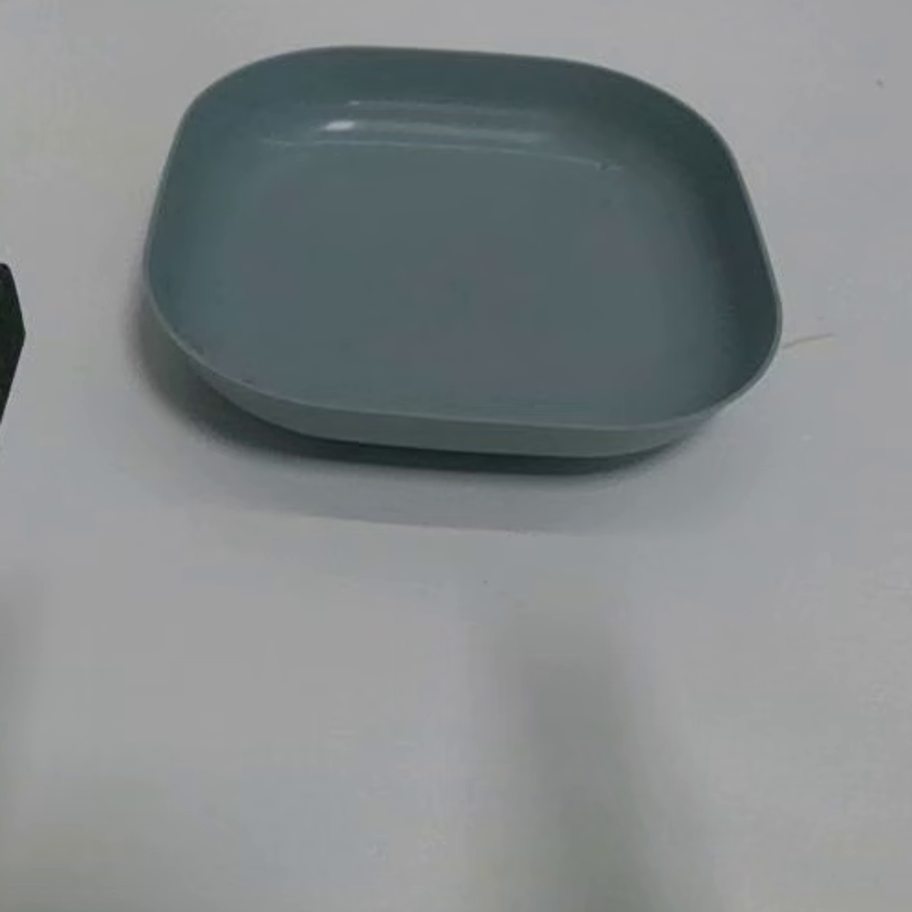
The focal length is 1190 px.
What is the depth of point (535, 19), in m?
0.388
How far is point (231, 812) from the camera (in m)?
0.192
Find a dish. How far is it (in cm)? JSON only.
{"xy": [467, 257], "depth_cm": 29.4}
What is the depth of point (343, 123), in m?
0.325
